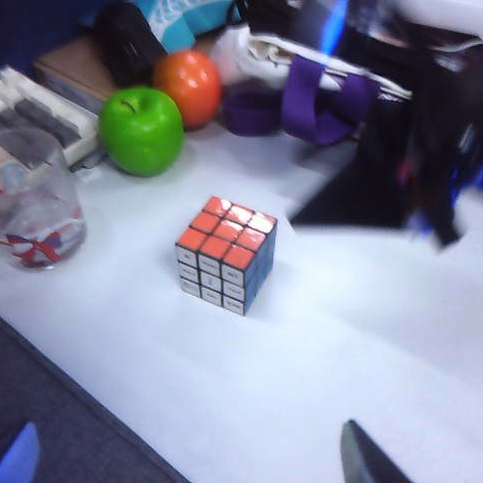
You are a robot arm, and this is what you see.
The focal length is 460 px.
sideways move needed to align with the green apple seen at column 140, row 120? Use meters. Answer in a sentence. The lateral shift required before the jaws line up with the green apple seen at column 140, row 120 is 0.077 meters to the left.
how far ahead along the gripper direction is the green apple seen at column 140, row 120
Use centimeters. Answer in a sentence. The green apple seen at column 140, row 120 lies ahead of the gripper tips, along the gripper axis, by 35.7 centimeters.
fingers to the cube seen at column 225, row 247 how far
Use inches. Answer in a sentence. Right now, the cube seen at column 225, row 247 is 9.3 inches from the gripper tips.
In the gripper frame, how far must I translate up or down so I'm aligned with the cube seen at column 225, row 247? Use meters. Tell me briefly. Move the gripper 0.082 meters down.
